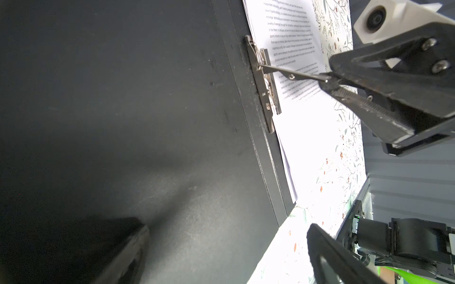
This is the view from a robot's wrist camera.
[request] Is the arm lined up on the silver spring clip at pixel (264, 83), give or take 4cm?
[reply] no
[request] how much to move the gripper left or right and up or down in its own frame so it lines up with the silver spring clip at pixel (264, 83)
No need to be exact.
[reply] It's 4cm to the right and 6cm up in the gripper's frame.
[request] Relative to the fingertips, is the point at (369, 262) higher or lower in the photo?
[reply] The point at (369, 262) is lower in the photo.
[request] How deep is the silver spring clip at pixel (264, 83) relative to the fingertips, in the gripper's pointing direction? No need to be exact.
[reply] About 12cm, forward only.
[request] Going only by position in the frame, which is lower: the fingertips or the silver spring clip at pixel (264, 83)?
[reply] In the frame, the fingertips appear lower than the silver spring clip at pixel (264, 83).
